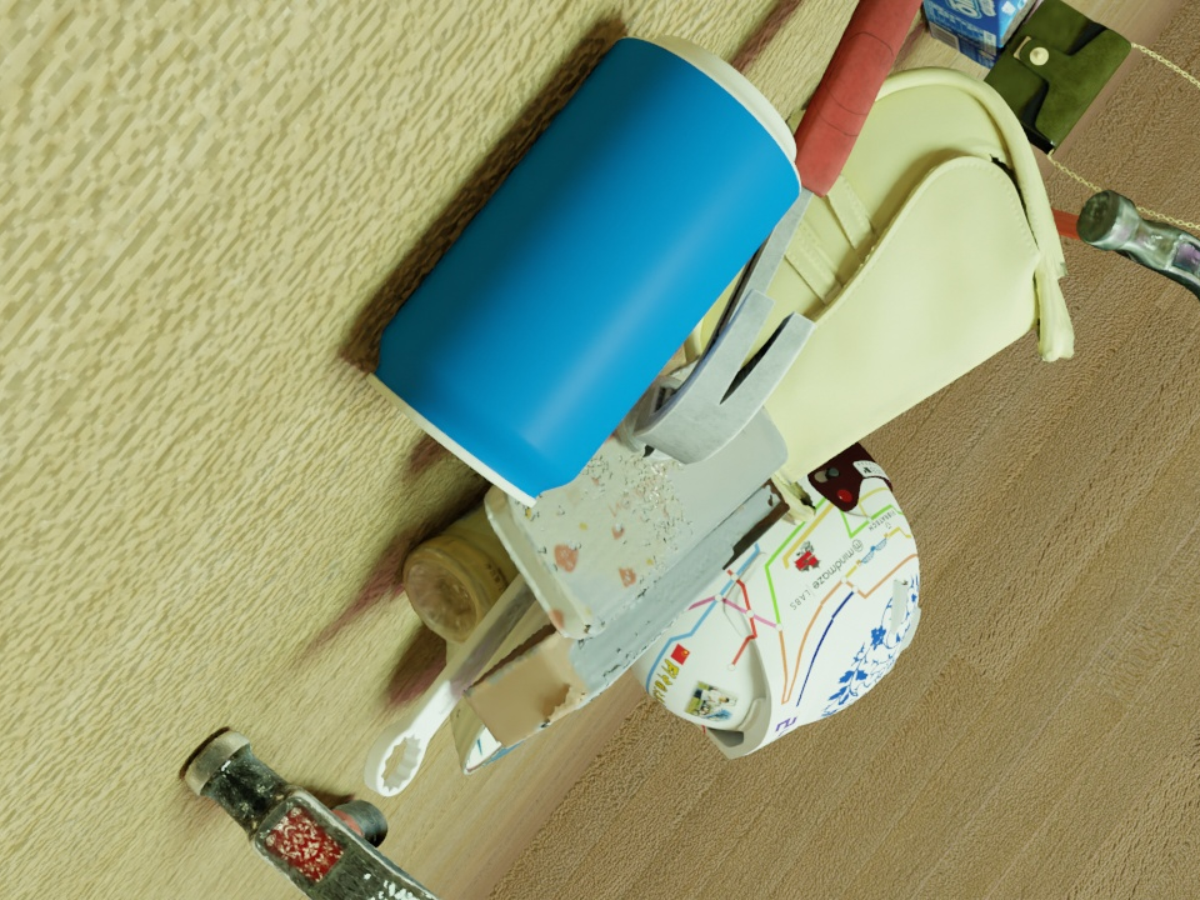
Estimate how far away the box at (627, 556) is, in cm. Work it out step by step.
Opposite edges: (468, 703), (762, 409)
Real span ~ 19.9 cm
Span in pixels = sqrt((762 - 468)**2 + (703 - 409)**2) = 416 px
Focal length ~ 1150 px
Distance from the camera = focal length * real span / span in pixels = 1150 * 19.9 / 416 = 55.0 cm
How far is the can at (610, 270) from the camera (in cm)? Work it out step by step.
Opposite edges: (741, 77), (444, 448)
Real span ~ 15.7 cm
Span in pixels = sqrt((741 - 444)**2 + (448 - 77)**2) = 475 px
Distance from the camera = focal length * real span / span in pixels = 1150 * 15.7 / 475 = 38.0 cm
